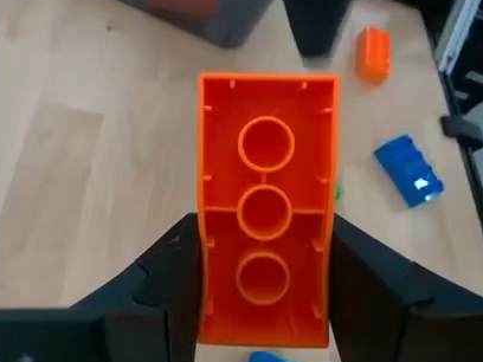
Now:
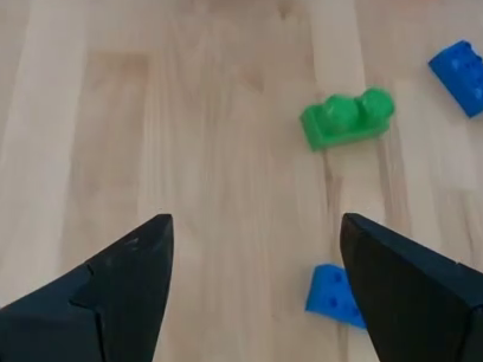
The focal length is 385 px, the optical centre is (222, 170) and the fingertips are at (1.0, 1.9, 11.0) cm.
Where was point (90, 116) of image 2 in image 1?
[30, 168]
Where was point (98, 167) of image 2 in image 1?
[30, 224]
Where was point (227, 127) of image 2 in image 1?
[174, 197]
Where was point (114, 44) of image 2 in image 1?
[67, 98]
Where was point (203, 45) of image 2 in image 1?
[158, 112]
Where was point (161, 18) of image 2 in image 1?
[121, 80]
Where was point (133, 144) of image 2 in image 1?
[72, 204]
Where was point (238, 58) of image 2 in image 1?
[192, 129]
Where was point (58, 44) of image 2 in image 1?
[9, 91]
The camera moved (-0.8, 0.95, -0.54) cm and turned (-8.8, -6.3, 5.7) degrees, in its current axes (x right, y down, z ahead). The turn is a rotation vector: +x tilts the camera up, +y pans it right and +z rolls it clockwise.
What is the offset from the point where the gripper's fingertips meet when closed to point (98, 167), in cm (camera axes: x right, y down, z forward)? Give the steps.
Same point in image 1: (30, 224)
Lens distortion: small, but the parallax is too slight for a reliable depth
Depth by eye ≈ 26.8 cm
Right of the camera = (x - centre x) * depth / focal length = (98 - 222) * 26.8 / 385 = -8.6 cm
Down from the camera = (y - centre y) * depth / focal length = (167 - 170) * 26.8 / 385 = -0.2 cm
Offset = (right, down, depth) - fingertips = (-8.6, -0.2, 26.8) - (1.0, 1.9, 11.0) = (-9.6, -2.1, 15.8) cm
Would the fingertips close on that exact spot? no
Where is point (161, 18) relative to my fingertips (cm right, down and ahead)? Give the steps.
Same point in image 1: (121, 80)
Lens distortion: small
Without the rotation = (121, 80) rotated by (8.8, 6.3, -5.7) degrees = (150, 27)
Disparity in x = 150 - 161 = -11 px
Pixels from centre = 150 - 222 = -72 px
Depth = (focal length * move right - pixels from centre * move ahead) / disparity = (385 * (-0.8) - (-72) * (-0.54)) / (-11) = (-308 - 38.88) / (-11) = -346.88 / (-11) = 31.5 cm
Right of the camera ≈ -5.0 cm
Down from the camera ≈ -12.6 cm
Offset = (right, down, depth) - fingertips = (-5.0, -12.6, 31.5) - (1.0, 1.9, 11.0) = (-6.0, -14.5, 20.5) cm
Would the fingertips close on that exact spot? no
